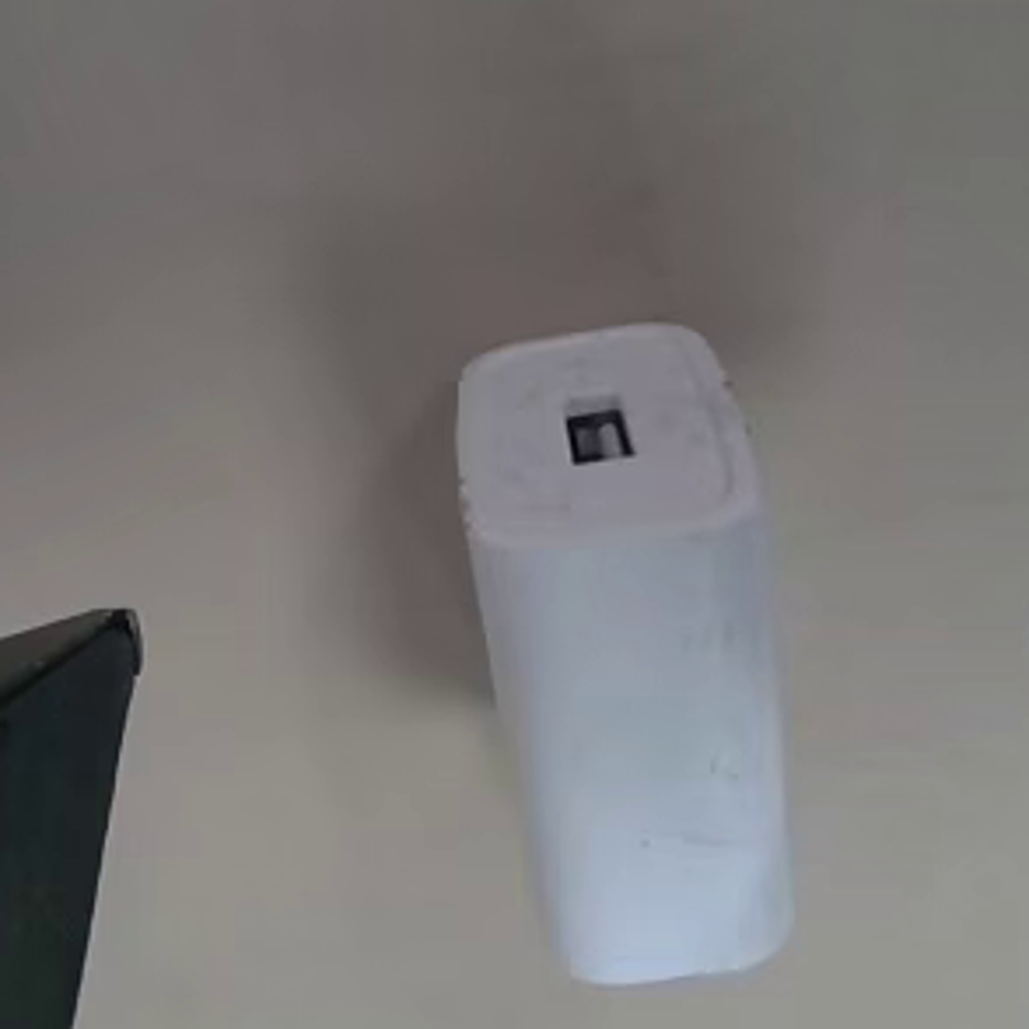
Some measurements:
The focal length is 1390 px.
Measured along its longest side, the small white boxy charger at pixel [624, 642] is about 5.4 cm.
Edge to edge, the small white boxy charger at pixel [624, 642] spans 2.1 cm.
